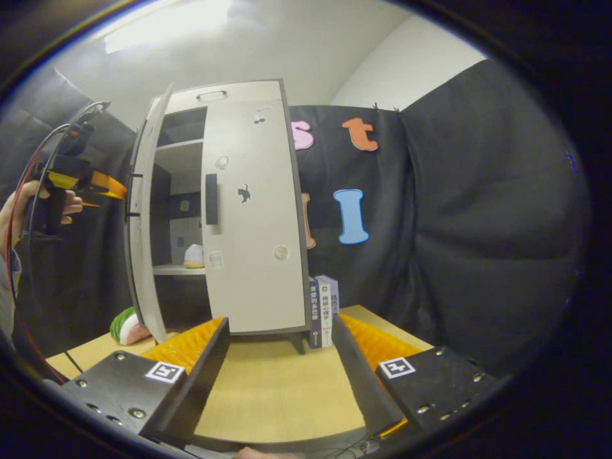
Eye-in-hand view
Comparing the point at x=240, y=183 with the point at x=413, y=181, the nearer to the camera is the point at x=240, y=183.
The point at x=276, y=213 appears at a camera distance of 51 cm.
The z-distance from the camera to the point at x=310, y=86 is 183 cm.
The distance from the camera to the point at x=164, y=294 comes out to 57 cm.
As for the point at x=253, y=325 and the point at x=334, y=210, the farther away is the point at x=334, y=210.
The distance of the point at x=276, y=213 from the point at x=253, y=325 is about 34 cm.
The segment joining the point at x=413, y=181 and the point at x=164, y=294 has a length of 136 cm.
